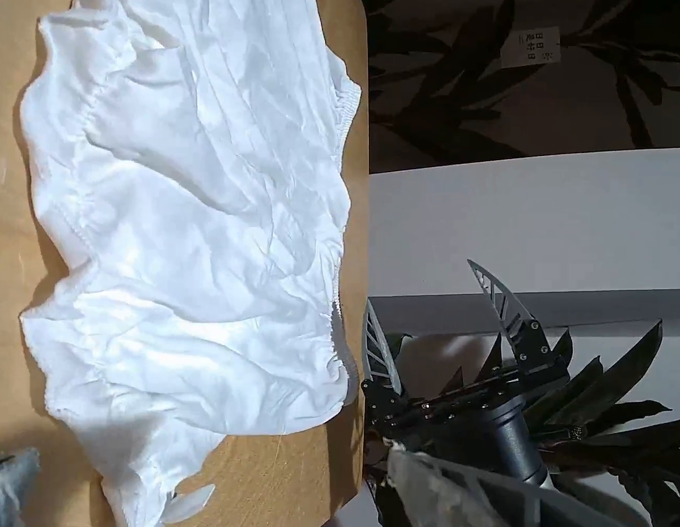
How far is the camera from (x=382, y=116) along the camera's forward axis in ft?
4.211

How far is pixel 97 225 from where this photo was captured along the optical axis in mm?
159

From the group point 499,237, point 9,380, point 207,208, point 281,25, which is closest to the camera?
point 9,380

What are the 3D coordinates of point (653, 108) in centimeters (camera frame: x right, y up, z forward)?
(69.3, 34.2, 115.8)

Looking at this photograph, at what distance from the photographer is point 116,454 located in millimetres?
146

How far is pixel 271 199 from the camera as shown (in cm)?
30.5

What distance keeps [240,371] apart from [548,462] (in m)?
0.916

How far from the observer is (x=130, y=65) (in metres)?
0.161

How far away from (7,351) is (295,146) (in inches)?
10.44

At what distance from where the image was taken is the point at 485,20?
3.623ft

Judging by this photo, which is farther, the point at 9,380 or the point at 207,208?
the point at 207,208

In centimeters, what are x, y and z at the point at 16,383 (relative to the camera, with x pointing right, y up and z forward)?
(-9.1, -3.3, 12.7)

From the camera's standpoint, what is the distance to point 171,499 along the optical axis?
0.168 m

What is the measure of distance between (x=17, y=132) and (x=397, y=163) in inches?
46.49

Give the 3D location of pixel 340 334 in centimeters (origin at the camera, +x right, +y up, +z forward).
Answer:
(0.3, -6.0, 44.4)

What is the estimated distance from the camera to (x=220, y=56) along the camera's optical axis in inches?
9.60

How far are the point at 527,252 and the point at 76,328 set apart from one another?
0.737m

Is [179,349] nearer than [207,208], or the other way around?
[179,349]

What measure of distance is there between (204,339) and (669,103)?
4.198ft

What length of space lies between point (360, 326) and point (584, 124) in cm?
90.0

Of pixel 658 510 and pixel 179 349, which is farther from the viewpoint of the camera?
pixel 658 510

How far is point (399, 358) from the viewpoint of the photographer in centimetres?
139.1

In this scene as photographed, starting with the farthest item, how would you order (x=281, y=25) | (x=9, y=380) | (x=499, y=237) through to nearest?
(x=499, y=237)
(x=281, y=25)
(x=9, y=380)
